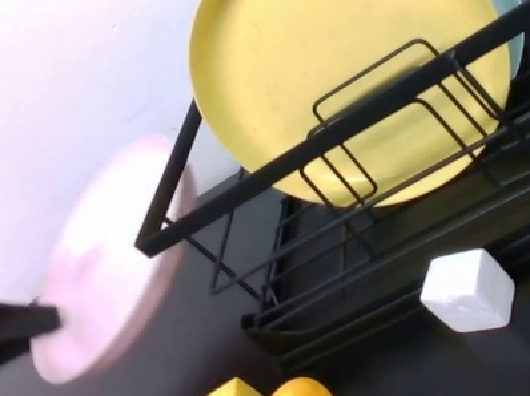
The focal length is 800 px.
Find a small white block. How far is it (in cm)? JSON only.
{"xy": [468, 290], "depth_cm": 41.7}
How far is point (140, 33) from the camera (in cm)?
72.6
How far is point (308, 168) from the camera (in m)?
0.52
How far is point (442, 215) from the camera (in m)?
0.50
